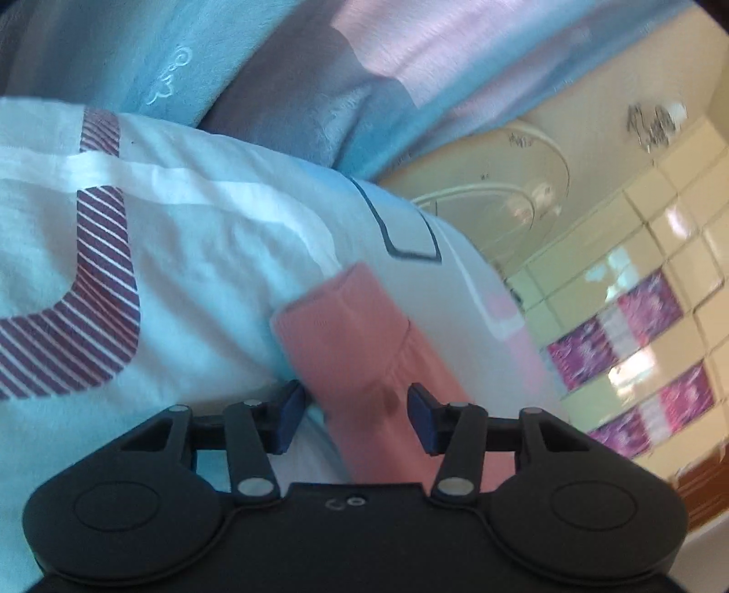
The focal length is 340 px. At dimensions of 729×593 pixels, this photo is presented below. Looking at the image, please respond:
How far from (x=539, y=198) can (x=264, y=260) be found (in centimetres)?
124.7

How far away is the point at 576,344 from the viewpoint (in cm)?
202.7

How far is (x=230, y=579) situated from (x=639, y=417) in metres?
2.734

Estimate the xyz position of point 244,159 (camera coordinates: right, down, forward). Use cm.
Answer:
(-7.3, -9.6, 19.3)

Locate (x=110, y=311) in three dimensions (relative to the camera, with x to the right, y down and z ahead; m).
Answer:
(-0.087, 0.000, 0.096)

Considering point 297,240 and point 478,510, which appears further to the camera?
point 297,240

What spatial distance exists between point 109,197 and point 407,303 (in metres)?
0.200

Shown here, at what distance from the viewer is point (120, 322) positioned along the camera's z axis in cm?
9.7

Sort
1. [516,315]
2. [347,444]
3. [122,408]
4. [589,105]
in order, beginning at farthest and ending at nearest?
[589,105], [516,315], [347,444], [122,408]

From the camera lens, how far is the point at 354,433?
0.475 feet

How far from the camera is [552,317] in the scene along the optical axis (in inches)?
83.55

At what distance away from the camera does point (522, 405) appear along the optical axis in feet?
1.112

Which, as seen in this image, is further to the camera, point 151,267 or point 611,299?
point 611,299

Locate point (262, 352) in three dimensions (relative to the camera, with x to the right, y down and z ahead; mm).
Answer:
(-41, 18, 139)

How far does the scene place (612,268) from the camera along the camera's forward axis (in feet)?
6.051

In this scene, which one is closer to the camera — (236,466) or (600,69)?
(236,466)

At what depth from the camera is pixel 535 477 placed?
0.059m

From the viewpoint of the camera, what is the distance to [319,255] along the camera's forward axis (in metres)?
0.196

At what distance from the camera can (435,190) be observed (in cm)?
75.4

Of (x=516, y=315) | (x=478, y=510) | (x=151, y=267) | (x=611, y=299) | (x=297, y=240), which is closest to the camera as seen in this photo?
(x=478, y=510)

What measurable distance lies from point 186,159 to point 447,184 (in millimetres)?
704

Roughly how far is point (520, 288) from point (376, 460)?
2.411 m

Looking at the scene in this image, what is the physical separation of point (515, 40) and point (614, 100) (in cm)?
95.3
